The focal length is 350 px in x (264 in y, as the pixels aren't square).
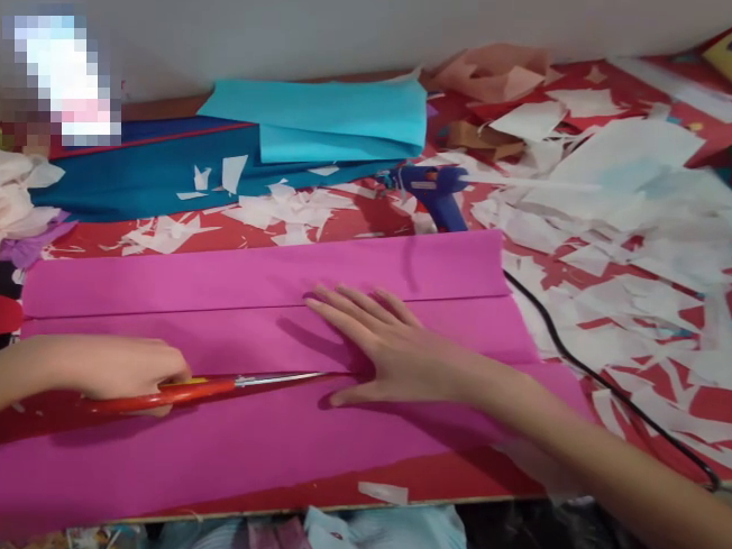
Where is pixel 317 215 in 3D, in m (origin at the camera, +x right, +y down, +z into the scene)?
(-0.056, -0.090, 0.413)

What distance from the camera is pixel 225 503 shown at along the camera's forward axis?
262mm

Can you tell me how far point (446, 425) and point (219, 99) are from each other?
1.787 ft

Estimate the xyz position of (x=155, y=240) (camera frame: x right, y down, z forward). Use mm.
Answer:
(-233, -53, 352)

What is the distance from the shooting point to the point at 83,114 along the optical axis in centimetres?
35.1

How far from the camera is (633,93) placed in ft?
2.11

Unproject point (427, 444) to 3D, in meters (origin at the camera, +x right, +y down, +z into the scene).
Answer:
(0.044, 0.185, 0.330)

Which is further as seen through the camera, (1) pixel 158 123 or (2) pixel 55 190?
(1) pixel 158 123

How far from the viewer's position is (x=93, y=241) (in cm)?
33.1

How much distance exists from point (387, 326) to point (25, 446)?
1.160 feet

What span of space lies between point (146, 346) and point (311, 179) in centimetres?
33.6

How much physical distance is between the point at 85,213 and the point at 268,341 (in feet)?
1.00

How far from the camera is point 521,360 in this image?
395mm

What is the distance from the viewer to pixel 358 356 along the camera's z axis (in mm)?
344

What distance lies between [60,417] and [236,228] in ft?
1.02

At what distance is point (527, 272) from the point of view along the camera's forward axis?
44.6 centimetres

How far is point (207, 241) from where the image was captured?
1.211 ft

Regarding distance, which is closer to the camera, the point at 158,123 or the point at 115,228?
the point at 115,228

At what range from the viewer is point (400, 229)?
440mm

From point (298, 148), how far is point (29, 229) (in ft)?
1.16
